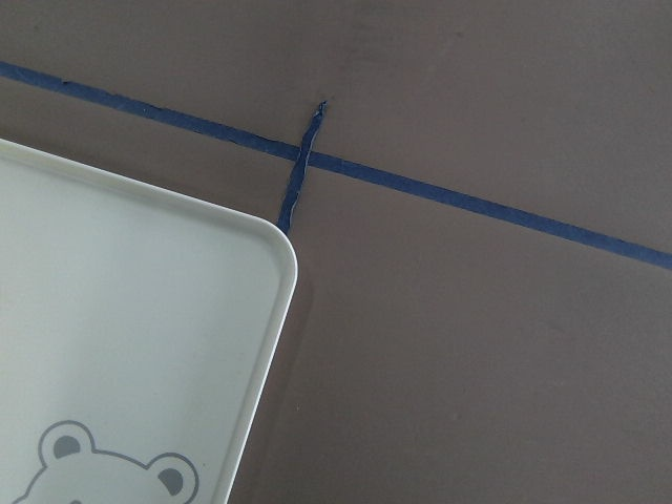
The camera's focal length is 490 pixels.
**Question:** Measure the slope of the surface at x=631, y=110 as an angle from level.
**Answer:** 0°

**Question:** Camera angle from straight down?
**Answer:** 4°

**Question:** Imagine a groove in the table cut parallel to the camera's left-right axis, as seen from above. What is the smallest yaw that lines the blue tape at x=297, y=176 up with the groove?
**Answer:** 74°

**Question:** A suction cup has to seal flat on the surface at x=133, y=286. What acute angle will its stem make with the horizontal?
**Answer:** 90°

